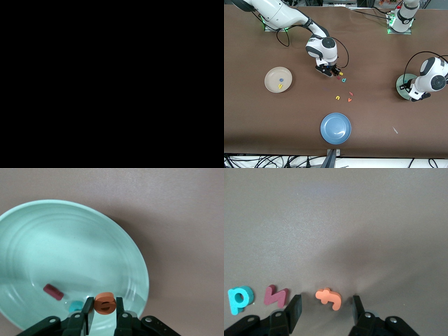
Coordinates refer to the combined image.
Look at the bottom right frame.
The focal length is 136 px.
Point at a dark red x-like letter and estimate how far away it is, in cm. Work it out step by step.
Location: (276, 295)
Opposite edges: (265, 293), (286, 298)
Size in the image = √((286 − 265)² + (298 − 293)²) = 22 px
True size ≈ 2.6 cm
Distance = focal length × true size ÷ size in the image = 136 × 2.6 ÷ 22 = 16.1 cm
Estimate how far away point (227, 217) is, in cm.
16.1
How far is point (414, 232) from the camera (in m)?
0.151
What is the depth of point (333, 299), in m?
0.152
